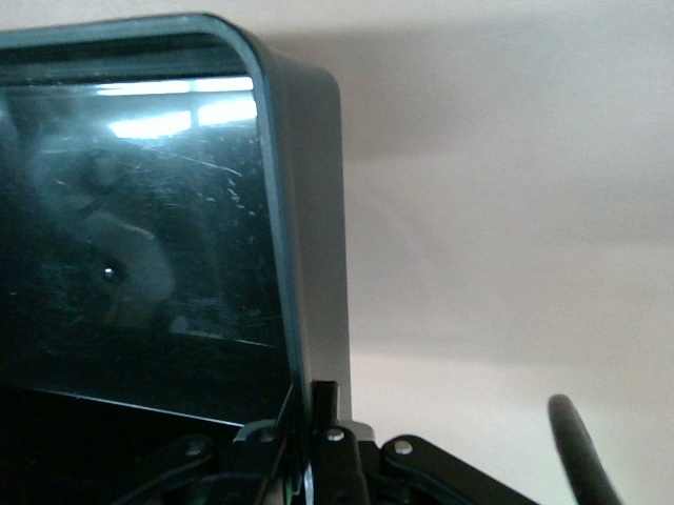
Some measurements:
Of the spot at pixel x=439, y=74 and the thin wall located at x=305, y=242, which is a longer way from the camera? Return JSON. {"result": "spot at pixel x=439, y=74"}
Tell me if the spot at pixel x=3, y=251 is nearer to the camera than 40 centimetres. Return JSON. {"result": true}
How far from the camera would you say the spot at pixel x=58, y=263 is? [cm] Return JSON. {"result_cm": 25.5}
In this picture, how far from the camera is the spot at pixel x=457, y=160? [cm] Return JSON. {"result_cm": 27.2}
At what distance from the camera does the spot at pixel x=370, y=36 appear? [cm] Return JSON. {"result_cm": 24.2}
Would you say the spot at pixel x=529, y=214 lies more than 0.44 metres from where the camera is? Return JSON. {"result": false}
